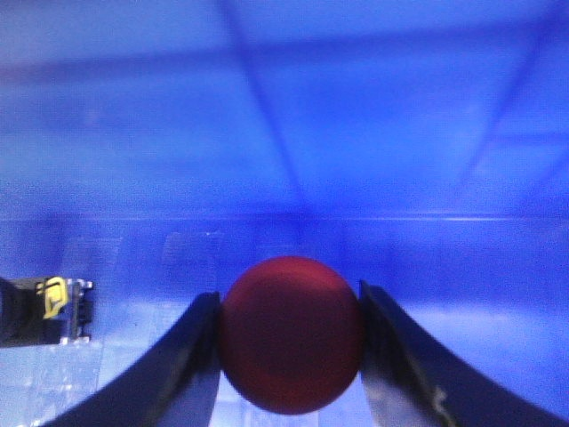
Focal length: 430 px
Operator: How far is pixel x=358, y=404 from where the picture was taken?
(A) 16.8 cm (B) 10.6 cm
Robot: A
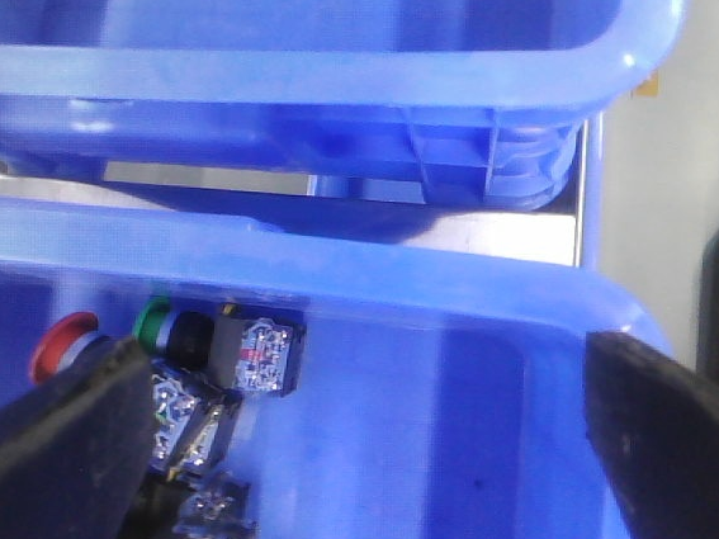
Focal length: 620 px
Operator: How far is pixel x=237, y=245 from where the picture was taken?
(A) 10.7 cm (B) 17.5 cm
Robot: B
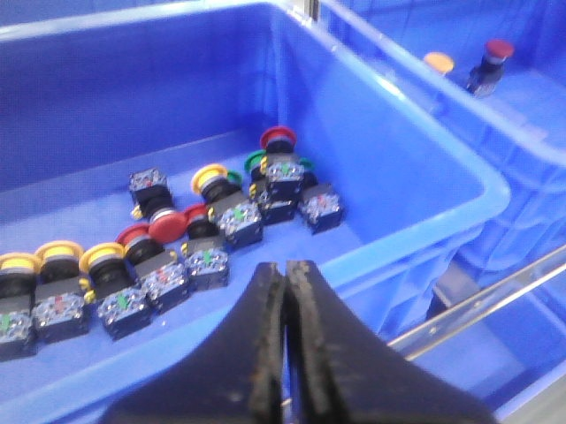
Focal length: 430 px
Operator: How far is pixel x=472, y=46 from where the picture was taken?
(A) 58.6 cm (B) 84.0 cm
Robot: A
